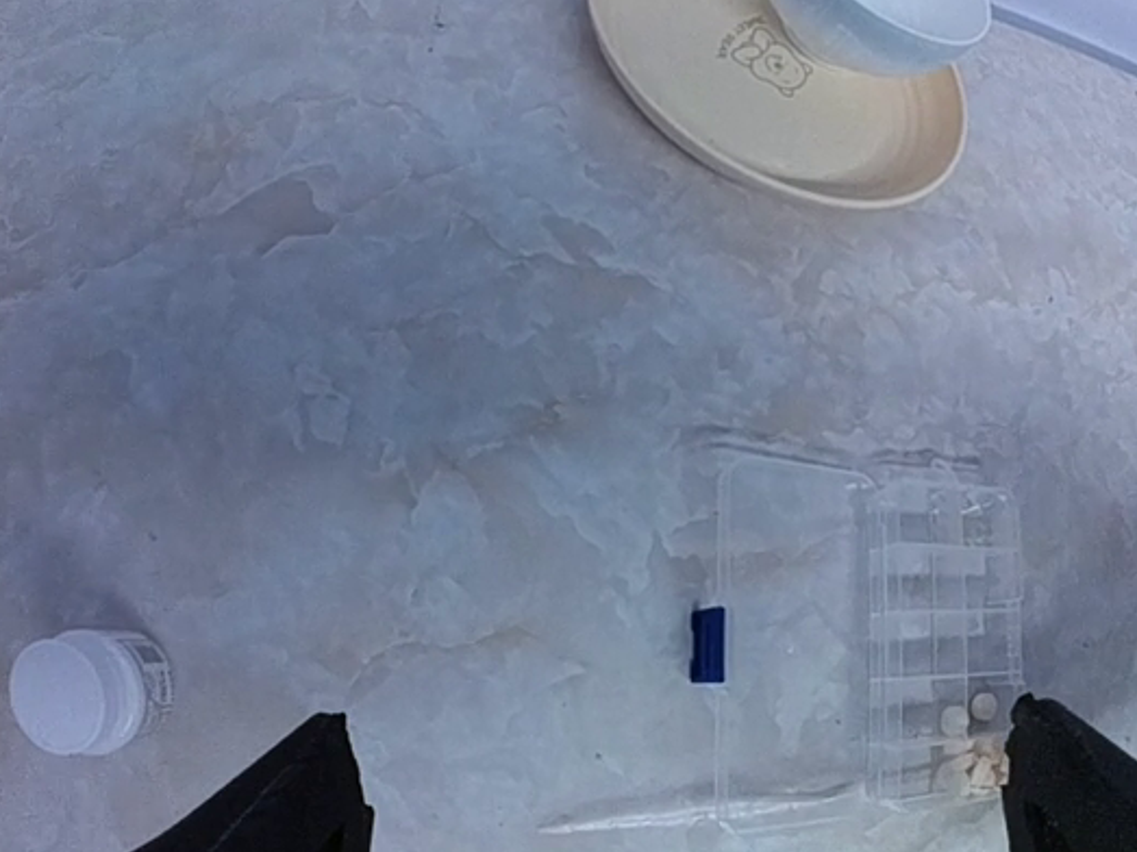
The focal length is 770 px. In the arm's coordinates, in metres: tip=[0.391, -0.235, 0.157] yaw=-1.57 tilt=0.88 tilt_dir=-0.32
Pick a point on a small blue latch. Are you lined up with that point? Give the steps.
Small blue latch: pixel (707, 622)
Where the gripper would land, going straight down: (511, 702)
Offset right in the image ≈ 0.063 m
Offset up in the image ≈ 0.027 m
Image right, in the arm's axes = (cos(yaw), sin(yaw)) = (cos(-1.57), sin(-1.57)) = (0.001, -1.000)
Image up, in the arm's axes = (-sin(yaw), cos(yaw)) = (1.000, 0.001)
Move = offset right * image right + offset up * image up = 0.063 * (0.001, -1.000) + 0.027 * (1.000, 0.001) = (0.027, -0.063) m
Goal = tip + move = (0.391, -0.235) + (0.027, -0.063) = (0.418, -0.298) m
Length of the move = sqrt(0.027^2 + (-0.063)^2) = 0.069 m
Lined up (within 0.02 m)? 0.069 >= 0.02, so no
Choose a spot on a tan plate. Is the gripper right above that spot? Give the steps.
Tan plate: pixel (694, 42)
Where the gripper would land, going straight down: (511, 702)
Offset right in the image ≈ 0.065 m
Offset up in the image ≈ 0.280 m
Image right, in the arm's axes = (cos(yaw), sin(yaw)) = (cos(-1.57), sin(-1.57)) = (0.001, -1.000)
Image up, in the arm's axes = (-sin(yaw), cos(yaw)) = (1.000, 0.001)
Move = offset right * image right + offset up * image up = 0.065 * (0.001, -1.000) + 0.280 * (1.000, 0.001) = (0.280, -0.065) m
Goal = tip + move = (0.391, -0.235) + (0.280, -0.065) = (0.671, -0.300) m
Length of the move = sqrt(0.280^2 + (-0.065)^2) = 0.287 m
Lined up (within 0.02 m)? 0.287 >= 0.02, so no
